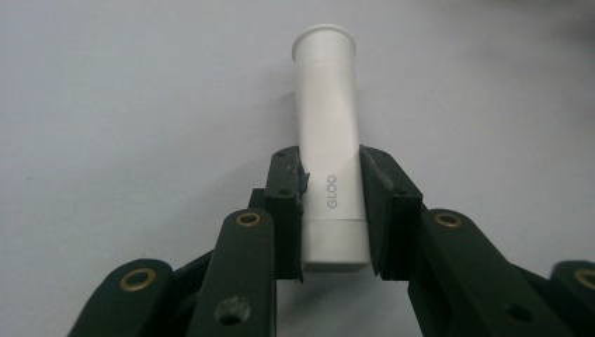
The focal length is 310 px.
Prompt: The white tube at (336,250) is how far from the camera? Report lengths in m. A rough figure will do.
Response: 0.08

Prompt: Compared to 0.03 m, is the white tube at (336,250) wider?
Response: Nope.

